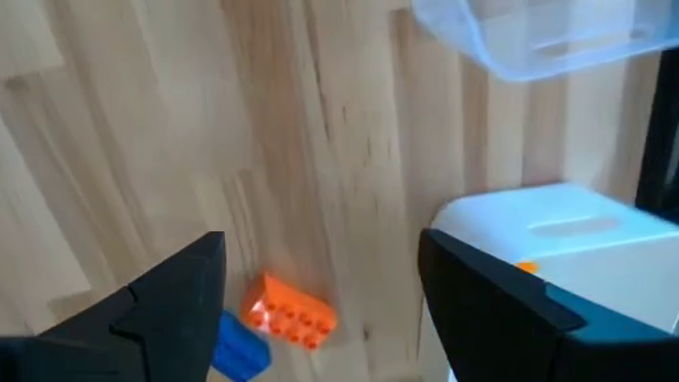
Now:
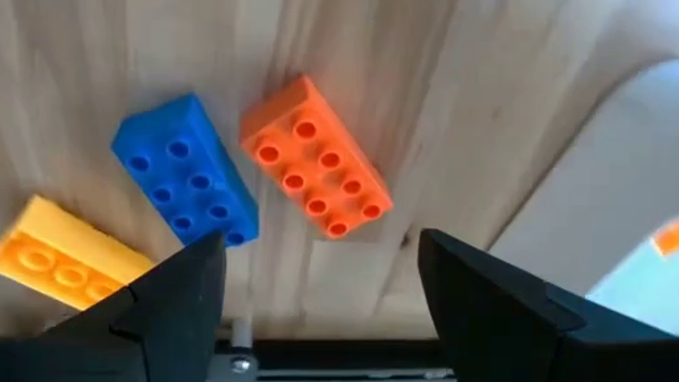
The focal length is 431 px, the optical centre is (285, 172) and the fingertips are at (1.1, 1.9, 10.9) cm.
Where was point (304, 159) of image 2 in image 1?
[276, 319]
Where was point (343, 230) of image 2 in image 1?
[315, 345]
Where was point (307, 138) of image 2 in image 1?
[272, 309]
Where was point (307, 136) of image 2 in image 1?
[272, 308]
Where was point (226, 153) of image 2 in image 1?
[241, 325]
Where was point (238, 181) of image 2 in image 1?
[250, 336]
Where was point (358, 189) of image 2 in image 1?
[311, 323]
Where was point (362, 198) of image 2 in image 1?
[317, 325]
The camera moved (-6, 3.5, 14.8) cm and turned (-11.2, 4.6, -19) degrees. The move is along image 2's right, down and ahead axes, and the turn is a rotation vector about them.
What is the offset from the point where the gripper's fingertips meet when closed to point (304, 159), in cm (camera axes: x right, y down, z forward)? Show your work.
Same point in image 1: (276, 319)
Lens distortion: small
With the camera's turn undone = (276, 319) rotated by (11.2, -4.6, 19) degrees = (211, 216)
Disparity in x = 211 − 304 = -93 px
Pixels from centre = 211 − 285 = -74 px
Depth = (focal length × move right − pixels from centre × move ahead) ÷ disparity = (431 × (-6) − (-74) × 14.8) ÷ (-93) = (-2586 − (-1095.2)) ÷ (-93) = -1490.8 ÷ (-93) = 16.0 cm
Right of the camera = (x − centre x) × depth ÷ focal length = (304 − 285) × 16.0 ÷ 431 = 0.7 cm
Down from the camera = (y − centre y) × depth ÷ focal length = (159 − 172) × 16.0 ÷ 431 = -0.5 cm
Offset = (right, down, depth) − fingertips = (0.7, -0.5, 16.0) − (1.1, 1.9, 10.9) = (-0.4, -2.4, 5.1) cm
If I closed now, would that point be between the fingertips? no
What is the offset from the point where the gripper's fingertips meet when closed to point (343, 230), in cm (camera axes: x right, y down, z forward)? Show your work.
Same point in image 1: (315, 345)
Lens distortion: small
With the camera's turn undone = (315, 345) rotated by (11.2, -4.6, 19) degrees = (239, 250)
Disparity in x = 239 − 343 = -104 px
Pixels from centre = 239 − 285 = -46 px
Depth = (focal length × move right − pixels from centre × move ahead) ÷ disparity = (431 × (-6) − (-46) × 14.8) ÷ (-104) = (-2586 − (-680.8)) ÷ (-104) = -1905.2 ÷ (-104) = 18.3 cm
Right of the camera = (x − centre x) × depth ÷ focal length = (343 − 285) × 18.3 ÷ 431 = 2.5 cm
Down from the camera = (y − centre y) × depth ÷ focal length = (230 − 172) × 18.3 ÷ 431 = 2.5 cm
Offset = (right, down, depth) − fingertips = (2.5, 2.5, 18.3) − (1.1, 1.9, 10.9) = (1.4, 0.6, 7.4) cm
If I closed now, would that point be between the fingertips? no
